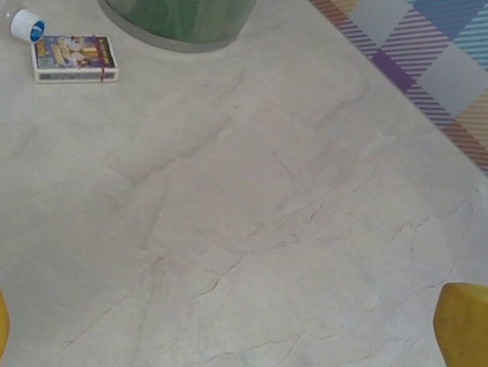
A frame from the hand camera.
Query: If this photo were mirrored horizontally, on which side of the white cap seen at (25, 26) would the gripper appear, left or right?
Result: Left
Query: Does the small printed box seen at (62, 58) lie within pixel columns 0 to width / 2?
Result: Yes
